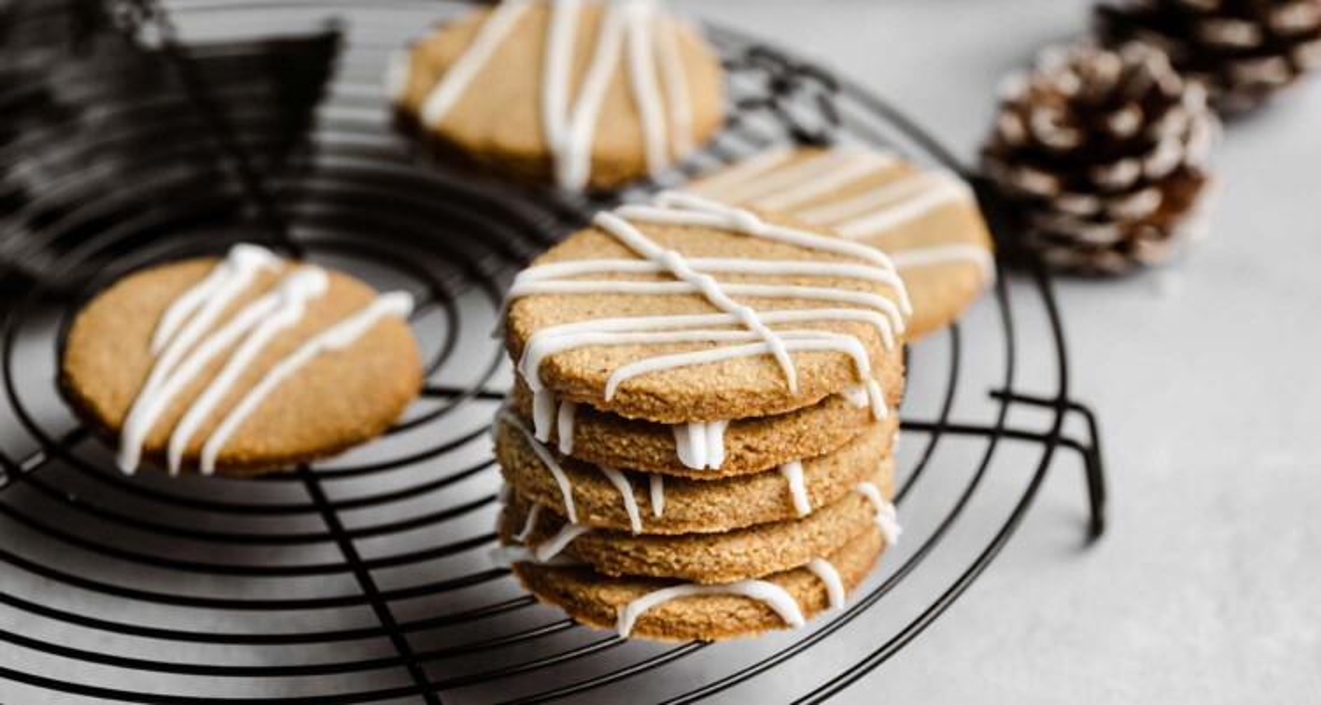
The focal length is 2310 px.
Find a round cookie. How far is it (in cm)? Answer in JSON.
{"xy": [692, 493], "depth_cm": 36.7}
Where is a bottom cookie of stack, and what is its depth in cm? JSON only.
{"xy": [701, 559], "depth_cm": 37.2}
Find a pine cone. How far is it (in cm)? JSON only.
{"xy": [1102, 155], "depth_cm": 50.4}
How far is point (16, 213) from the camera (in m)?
0.489
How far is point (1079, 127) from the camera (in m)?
0.509
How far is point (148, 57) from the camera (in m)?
0.530
